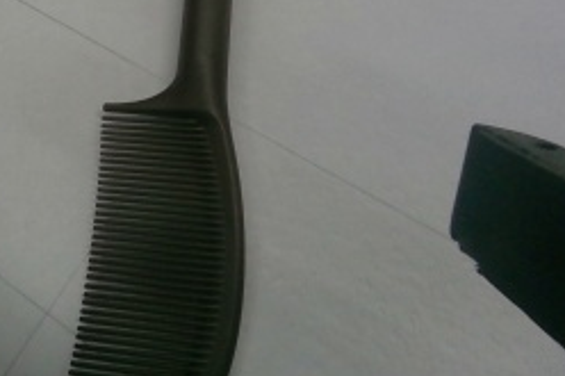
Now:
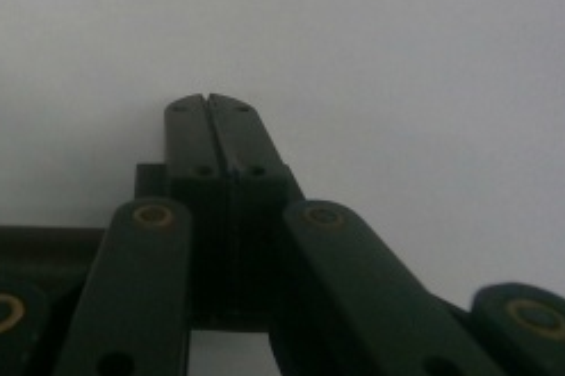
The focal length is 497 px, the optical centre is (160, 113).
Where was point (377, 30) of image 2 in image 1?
out of view
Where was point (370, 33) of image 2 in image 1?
out of view
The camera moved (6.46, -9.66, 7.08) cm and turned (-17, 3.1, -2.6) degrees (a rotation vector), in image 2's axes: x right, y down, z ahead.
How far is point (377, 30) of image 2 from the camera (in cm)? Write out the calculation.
In image 1: out of view, so can't triangulate
Depth by eye: about 11.2 cm
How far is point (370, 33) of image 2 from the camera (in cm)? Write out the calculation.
In image 1: out of view, so can't triangulate
Depth by eye: about 11.2 cm
